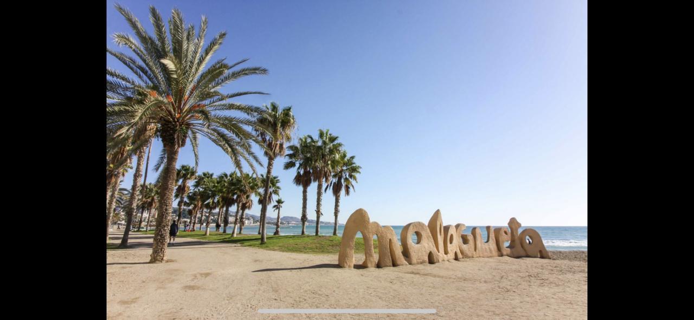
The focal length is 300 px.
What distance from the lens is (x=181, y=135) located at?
11.9 metres

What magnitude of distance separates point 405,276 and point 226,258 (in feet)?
26.6

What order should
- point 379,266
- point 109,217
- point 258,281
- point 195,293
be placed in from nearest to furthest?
point 195,293 < point 258,281 < point 379,266 < point 109,217

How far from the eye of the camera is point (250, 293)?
708 centimetres

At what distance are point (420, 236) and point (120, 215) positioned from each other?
85690 mm

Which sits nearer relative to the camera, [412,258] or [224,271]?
[224,271]

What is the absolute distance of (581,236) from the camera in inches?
2798

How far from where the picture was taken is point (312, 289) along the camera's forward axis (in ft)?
25.1

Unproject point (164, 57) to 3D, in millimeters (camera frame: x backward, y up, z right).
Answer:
(-11133, 3765, -6723)

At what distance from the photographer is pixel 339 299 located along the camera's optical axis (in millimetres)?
6805

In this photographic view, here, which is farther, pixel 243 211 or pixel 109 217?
pixel 243 211

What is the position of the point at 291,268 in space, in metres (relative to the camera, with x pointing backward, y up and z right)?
(-10.52, -3.78, -1.93)

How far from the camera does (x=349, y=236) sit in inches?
434

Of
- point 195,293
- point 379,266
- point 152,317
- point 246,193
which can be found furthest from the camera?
point 246,193

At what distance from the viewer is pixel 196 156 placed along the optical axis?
12953 millimetres

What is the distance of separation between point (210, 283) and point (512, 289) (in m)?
8.06

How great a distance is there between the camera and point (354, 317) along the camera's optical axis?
5680mm

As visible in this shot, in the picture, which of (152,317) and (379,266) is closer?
(152,317)

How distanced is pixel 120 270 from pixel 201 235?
86.9ft

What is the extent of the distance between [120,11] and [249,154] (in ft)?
20.4

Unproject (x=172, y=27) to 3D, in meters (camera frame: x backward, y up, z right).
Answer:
(-11.04, 4.84, -6.37)

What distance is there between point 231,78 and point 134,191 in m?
13.4

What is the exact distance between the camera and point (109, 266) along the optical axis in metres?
10.3
